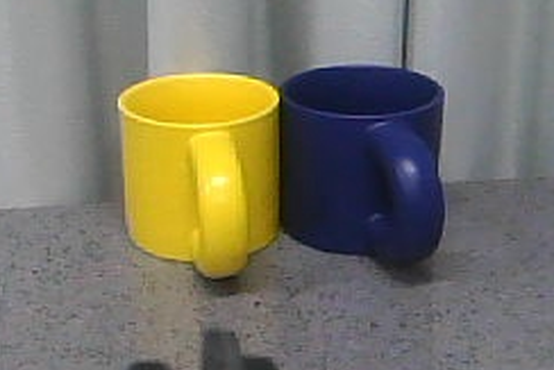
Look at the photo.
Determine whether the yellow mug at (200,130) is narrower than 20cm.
Yes

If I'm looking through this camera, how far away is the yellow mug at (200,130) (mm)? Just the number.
569

